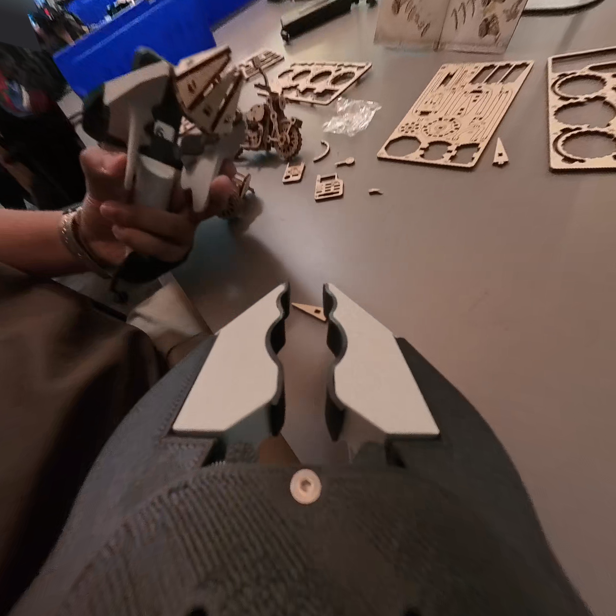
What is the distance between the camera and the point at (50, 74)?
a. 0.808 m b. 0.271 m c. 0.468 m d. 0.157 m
a

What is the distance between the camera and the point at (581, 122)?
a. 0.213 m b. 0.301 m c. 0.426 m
a

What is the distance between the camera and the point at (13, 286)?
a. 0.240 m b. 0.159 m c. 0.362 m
a

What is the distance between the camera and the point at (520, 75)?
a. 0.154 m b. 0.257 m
b

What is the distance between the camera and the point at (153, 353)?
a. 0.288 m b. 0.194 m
a

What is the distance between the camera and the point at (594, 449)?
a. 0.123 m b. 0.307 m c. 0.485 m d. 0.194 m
a

